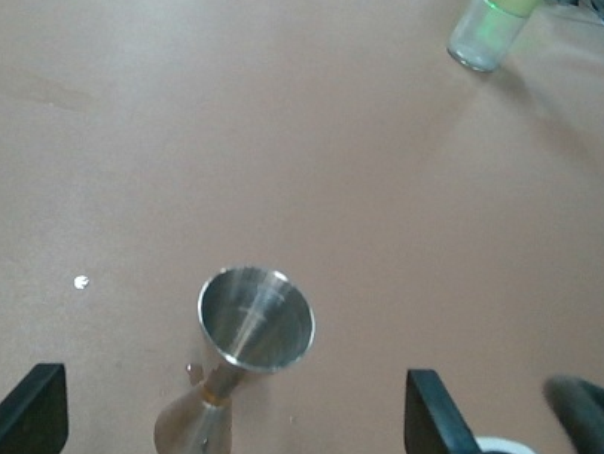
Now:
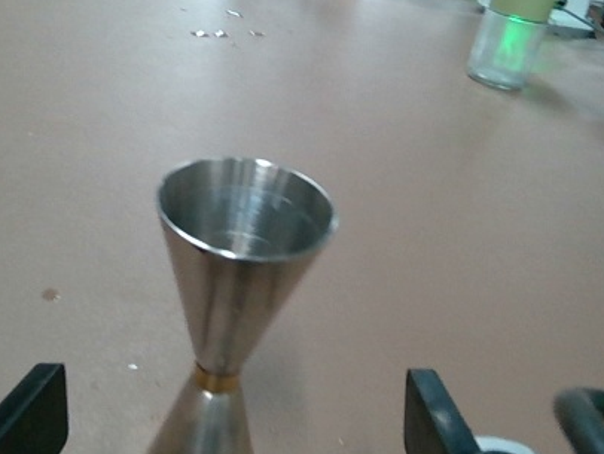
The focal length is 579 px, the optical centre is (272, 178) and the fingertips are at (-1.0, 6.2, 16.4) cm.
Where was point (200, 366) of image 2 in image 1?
[205, 385]
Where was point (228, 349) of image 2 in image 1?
[230, 391]
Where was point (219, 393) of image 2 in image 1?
[217, 406]
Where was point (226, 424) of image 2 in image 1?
[218, 420]
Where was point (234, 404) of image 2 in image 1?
[225, 408]
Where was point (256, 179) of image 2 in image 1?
[268, 281]
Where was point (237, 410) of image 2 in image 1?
[226, 411]
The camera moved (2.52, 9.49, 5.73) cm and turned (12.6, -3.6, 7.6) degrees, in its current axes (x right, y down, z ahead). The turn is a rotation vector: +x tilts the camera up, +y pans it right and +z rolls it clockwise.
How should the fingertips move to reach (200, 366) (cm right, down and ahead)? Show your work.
Same point in image 1: (205, 385)
Lens distortion: small
Corrected for the turn = (205, 385) rotated by (-12.6, 3.6, -7.6) degrees = (276, 548)
Parallax in y = 548 - 366 = 182 px
Pixels from centre = 548 - 178 = 370 px
Depth = (focal length × move down - pixels from centre × move ahead) / parallax = (579 × 9.49 - 370 × 5.73) / 182 = (5494.71 - 2120.1) / 182 = 3374.61 / 182 = 18.5 cm
Right of the camera = (x - centre x) × depth / focal length = (200 - 272) × 18.5 / 579 = -2.3 cm
Down from the camera = (y - centre y) × depth / focal length = (366 - 178) × 18.5 / 579 = 6.0 cm
Offset = (right, down, depth) - fingertips = (-2.3, 6.0, 18.5) - (-1.0, 6.2, 16.4) = (-1.3, -0.2, 2.1) cm
Between the fingers? no
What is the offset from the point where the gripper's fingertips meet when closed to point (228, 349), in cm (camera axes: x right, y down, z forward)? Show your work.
Same point in image 1: (230, 391)
Lens distortion: small
Corrected for the turn = (230, 391) rotated by (-12.6, 3.6, -7.6) degrees = (305, 552)
Parallax in y = 552 - 349 = 203 px
Pixels from centre = 552 - 178 = 374 px
Depth = (focal length × move down - pixels from centre × move ahead) / parallax = (579 × 9.49 - 374 × 5.73) / 203 = (5494.71 - 2143.02) / 203 = 3351.69 / 203 = 16.5 cm
Right of the camera = (x - centre x) × depth / focal length = (228 - 272) × 16.5 / 579 = -1.3 cm
Down from the camera = (y - centre y) × depth / focal length = (349 - 178) × 16.5 / 579 = 4.9 cm
Offset = (right, down, depth) - fingertips = (-1.3, 4.9, 16.5) - (-1.0, 6.2, 16.4) = (-0.3, -1.3, 0.1) cm
Between the fingers? maybe
